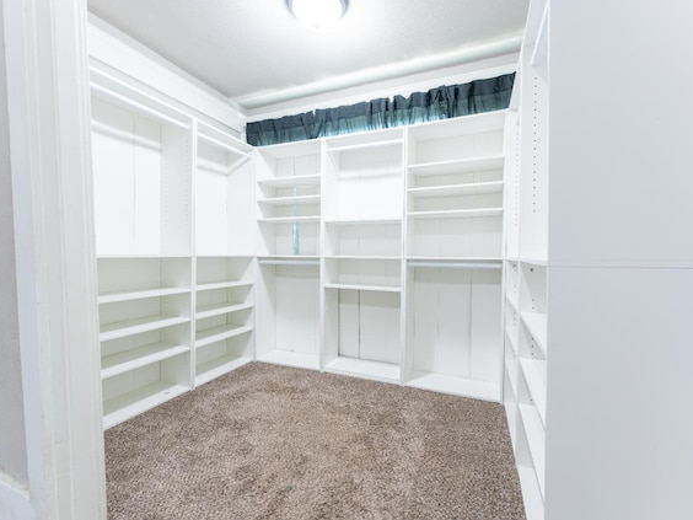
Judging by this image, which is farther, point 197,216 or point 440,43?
point 197,216

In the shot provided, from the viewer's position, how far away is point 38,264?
0.78m

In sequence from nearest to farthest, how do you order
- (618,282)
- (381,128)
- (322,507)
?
(618,282)
(322,507)
(381,128)

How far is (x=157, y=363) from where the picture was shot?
234cm

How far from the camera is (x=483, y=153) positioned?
2292 millimetres

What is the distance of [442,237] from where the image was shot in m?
2.43

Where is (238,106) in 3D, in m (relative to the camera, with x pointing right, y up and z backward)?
(-1.03, 1.48, -2.94)

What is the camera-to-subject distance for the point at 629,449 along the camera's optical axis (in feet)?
2.35

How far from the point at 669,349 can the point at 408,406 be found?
154 centimetres

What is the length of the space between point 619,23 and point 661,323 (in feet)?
2.32

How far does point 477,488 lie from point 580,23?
1.65m

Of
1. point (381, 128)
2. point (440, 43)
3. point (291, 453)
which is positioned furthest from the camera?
point (381, 128)

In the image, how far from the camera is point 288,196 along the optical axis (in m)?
2.96

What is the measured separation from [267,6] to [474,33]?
1.32m

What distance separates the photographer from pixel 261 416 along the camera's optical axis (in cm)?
186

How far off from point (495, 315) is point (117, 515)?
2.36 meters

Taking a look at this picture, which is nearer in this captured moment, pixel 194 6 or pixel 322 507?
pixel 322 507

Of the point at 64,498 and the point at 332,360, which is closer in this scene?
the point at 64,498

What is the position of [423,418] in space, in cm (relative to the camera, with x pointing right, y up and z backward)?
(46, -96, -185)

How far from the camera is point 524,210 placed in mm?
1461

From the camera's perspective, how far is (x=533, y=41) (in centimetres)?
136

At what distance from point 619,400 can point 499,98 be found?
208 centimetres

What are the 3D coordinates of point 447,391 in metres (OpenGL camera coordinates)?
(0.72, -0.94, -2.18)
